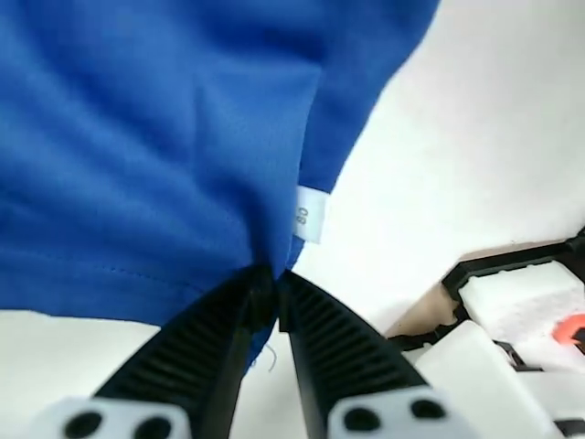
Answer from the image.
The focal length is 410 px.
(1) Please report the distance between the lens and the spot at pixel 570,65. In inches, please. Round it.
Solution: 5
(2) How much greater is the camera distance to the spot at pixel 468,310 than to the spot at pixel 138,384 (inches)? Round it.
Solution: 5
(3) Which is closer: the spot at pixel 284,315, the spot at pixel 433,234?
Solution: spot at pixel 284,315
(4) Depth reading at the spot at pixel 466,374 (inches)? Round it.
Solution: 7
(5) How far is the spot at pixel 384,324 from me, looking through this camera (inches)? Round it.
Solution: 8
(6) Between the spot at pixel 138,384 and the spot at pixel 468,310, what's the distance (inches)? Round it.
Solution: 6
